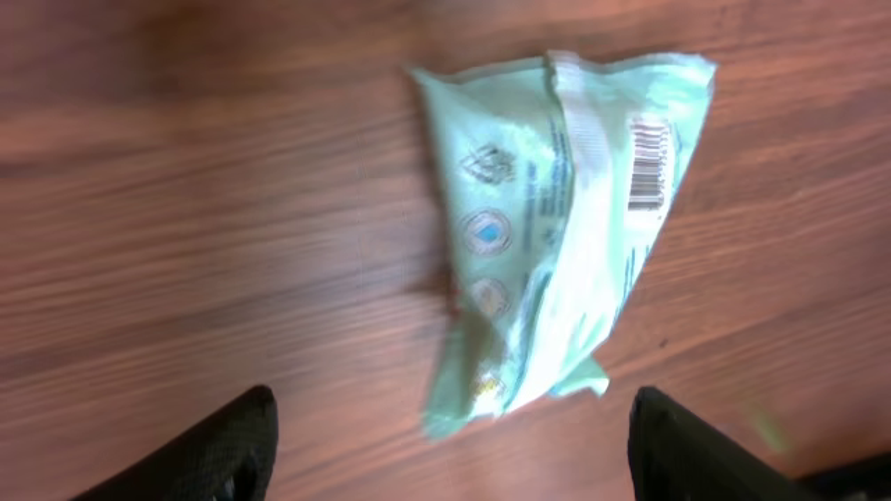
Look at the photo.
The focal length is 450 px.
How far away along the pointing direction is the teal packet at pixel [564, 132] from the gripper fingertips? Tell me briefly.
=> 0.040 m in the pointing direction.
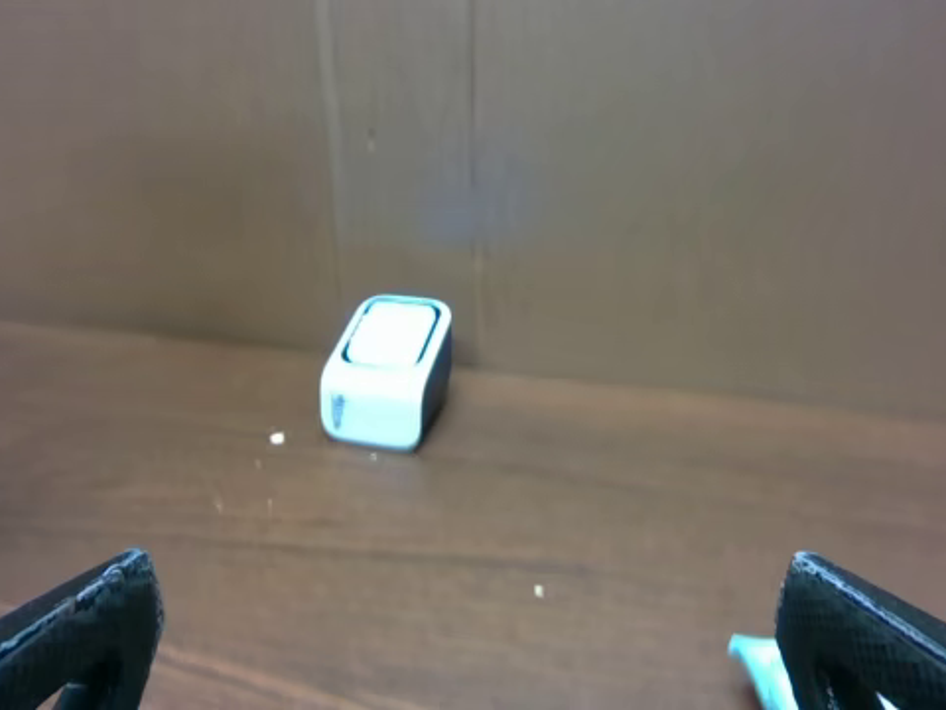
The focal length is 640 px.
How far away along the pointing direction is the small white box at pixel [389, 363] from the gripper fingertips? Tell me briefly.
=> 0.403 m in the pointing direction.
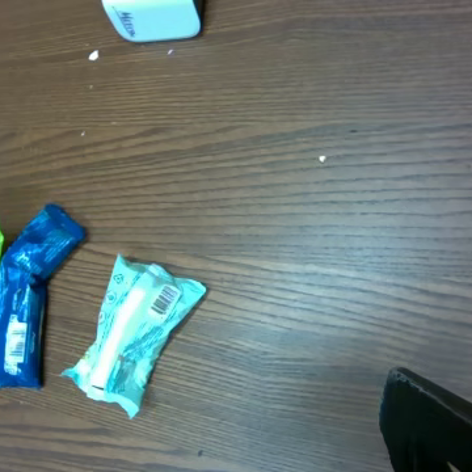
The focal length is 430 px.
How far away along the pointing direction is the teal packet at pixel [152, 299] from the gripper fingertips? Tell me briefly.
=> 0.224 m in the pointing direction.
